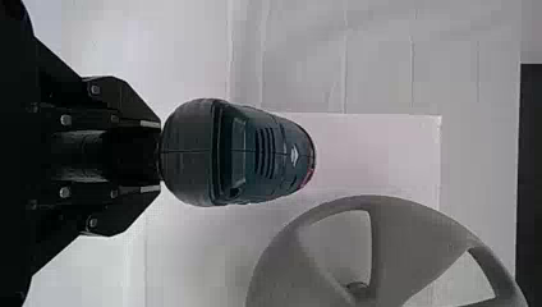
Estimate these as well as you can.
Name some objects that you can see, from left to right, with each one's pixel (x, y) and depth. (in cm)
white paper sheet: [200, 257]; 38.0 cm
gray plastic wheel: [414, 244]; 27.7 cm
white paper sheet: [456, 60]; 93.8 cm

